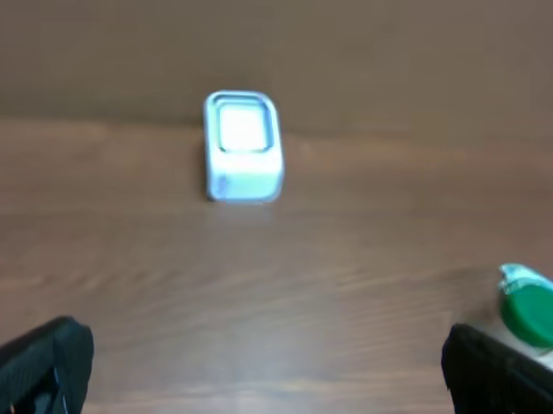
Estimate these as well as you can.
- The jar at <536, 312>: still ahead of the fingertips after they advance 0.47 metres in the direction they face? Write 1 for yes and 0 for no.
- 0
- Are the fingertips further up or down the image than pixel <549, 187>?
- down
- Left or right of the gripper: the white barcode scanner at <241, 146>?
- left
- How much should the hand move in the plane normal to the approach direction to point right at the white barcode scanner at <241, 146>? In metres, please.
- left: 0.029 metres, down: 0.064 metres
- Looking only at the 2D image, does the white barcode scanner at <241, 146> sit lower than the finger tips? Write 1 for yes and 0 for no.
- 0
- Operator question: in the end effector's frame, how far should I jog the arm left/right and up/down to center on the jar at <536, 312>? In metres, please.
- right: 0.265 metres, down: 0.178 metres
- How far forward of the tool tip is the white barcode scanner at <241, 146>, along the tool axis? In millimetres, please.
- about 380 millimetres
